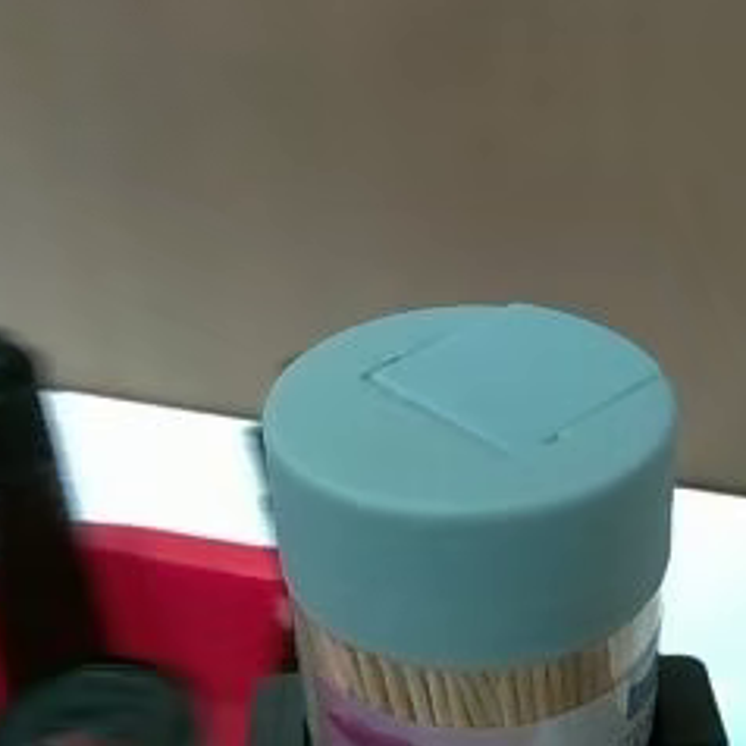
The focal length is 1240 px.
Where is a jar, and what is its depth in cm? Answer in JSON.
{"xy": [468, 459], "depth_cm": 11.8}
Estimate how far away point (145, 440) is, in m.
0.604
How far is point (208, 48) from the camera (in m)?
0.515
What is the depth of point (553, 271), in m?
0.520
